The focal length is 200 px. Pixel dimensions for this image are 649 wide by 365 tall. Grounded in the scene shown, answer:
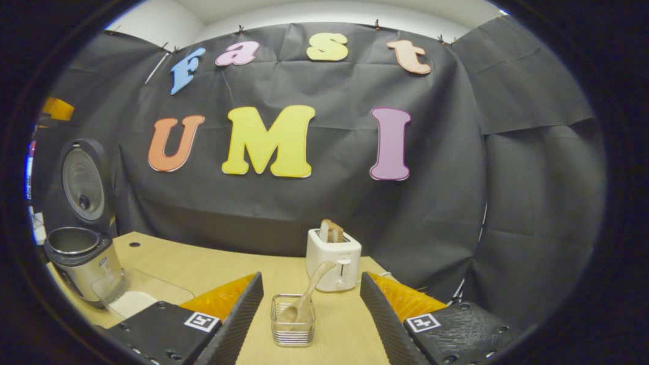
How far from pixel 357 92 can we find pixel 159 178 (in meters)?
0.951

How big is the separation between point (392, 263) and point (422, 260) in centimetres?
12.4

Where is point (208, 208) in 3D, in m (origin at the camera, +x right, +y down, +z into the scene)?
(-0.456, 0.105, 0.687)

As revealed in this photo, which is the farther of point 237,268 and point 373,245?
point 373,245

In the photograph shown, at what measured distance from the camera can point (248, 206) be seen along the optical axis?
694 mm

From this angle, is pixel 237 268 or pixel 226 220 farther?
pixel 226 220

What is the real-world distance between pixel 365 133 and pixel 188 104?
831mm

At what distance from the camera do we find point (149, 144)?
27.47 inches

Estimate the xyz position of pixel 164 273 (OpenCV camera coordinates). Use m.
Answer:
(-0.485, 0.300, 0.399)

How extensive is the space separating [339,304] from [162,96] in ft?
4.402

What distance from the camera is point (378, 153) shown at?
0.688 meters

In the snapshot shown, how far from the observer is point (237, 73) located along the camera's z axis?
0.743m

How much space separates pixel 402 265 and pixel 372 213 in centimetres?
27.5

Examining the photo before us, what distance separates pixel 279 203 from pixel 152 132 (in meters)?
0.808

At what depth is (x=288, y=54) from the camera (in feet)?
2.493

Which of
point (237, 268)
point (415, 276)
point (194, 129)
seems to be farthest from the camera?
point (194, 129)

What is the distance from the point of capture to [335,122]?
710 mm

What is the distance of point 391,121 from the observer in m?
0.688

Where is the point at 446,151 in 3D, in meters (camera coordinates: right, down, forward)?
(0.484, -0.153, 0.687)

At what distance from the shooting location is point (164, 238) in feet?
2.266

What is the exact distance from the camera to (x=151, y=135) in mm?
705

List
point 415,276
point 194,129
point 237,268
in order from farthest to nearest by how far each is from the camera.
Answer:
point 194,129 > point 415,276 > point 237,268

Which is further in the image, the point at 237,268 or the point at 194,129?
the point at 194,129
